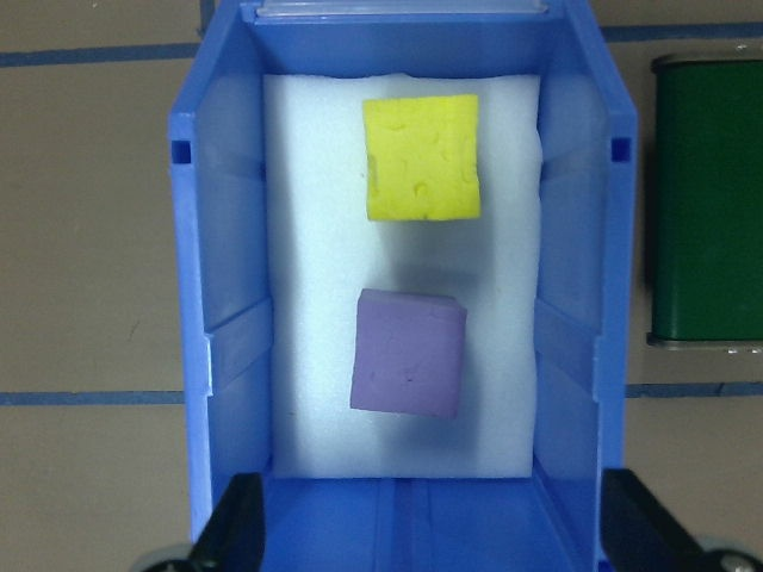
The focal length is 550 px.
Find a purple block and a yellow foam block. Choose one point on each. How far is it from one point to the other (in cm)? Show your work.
Purple block: at (409, 339), depth ≈ 30.1 cm
Yellow foam block: at (420, 137), depth ≈ 29.5 cm
Difference across the image ≈ 10.8 cm
Depth difference = 30.1 − 29.5 = 0.6 cm
Total distance = √(difference across the image² + depth difference²) = √(10.8² + 0.6²) = 10.8 cm
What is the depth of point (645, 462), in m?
0.40
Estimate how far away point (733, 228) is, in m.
0.30
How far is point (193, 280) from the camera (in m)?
0.26
